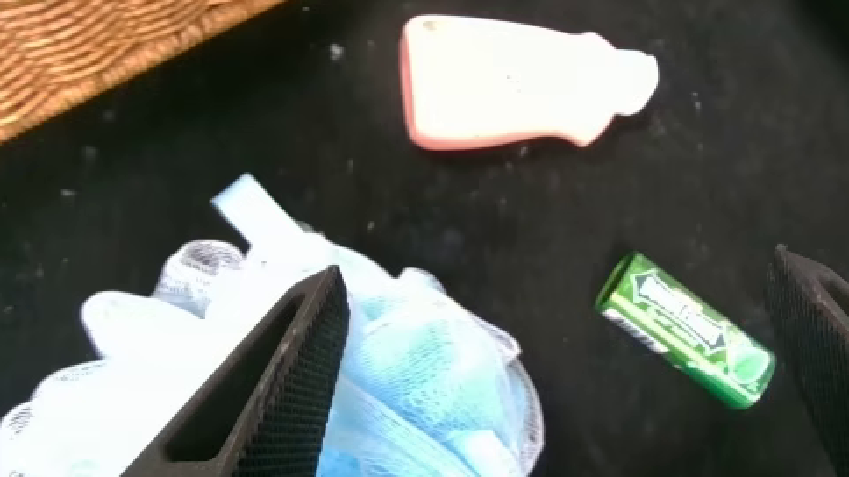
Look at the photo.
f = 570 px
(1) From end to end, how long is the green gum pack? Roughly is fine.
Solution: Approximately 8 cm.
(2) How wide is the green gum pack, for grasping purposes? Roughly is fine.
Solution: 3 cm or so.
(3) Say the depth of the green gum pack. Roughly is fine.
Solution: Roughly 24 cm.
